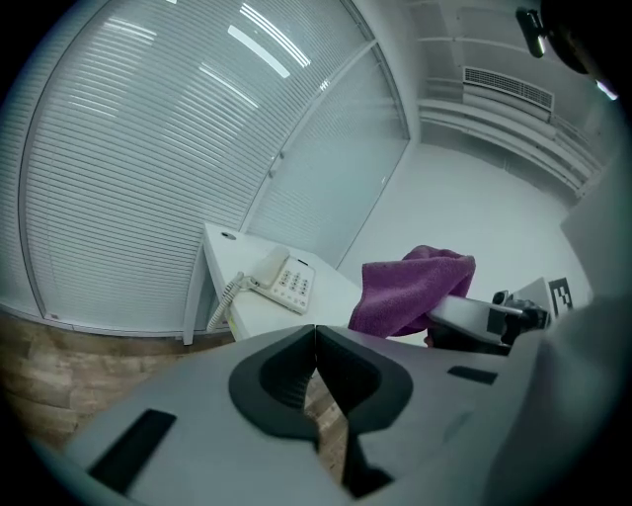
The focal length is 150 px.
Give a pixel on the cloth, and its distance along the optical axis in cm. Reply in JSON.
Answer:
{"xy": [410, 290], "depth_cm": 10.9}

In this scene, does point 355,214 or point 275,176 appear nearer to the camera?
point 275,176

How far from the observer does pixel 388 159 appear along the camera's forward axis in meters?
1.250

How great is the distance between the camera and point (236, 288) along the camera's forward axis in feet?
0.950

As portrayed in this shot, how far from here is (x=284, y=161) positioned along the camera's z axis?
675 millimetres

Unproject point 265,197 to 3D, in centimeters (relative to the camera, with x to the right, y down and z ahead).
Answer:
(-27.1, -28.3, 70.7)

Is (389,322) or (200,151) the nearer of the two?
(389,322)

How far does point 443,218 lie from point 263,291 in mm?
1618

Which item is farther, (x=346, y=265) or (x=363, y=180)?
(x=346, y=265)

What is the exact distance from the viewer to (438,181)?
121.1 centimetres

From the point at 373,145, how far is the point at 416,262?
1320 mm

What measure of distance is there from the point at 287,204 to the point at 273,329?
2.322 ft

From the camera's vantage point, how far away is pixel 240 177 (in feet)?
1.897

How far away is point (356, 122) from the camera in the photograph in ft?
2.647

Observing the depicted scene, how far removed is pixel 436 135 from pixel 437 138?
5.5 cm

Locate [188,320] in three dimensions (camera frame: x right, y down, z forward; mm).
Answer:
(-716, 373, 621)

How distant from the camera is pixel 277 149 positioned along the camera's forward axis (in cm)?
61.7

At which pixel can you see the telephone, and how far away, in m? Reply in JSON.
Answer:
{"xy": [284, 282], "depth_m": 0.389}

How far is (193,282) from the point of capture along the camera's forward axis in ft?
1.858
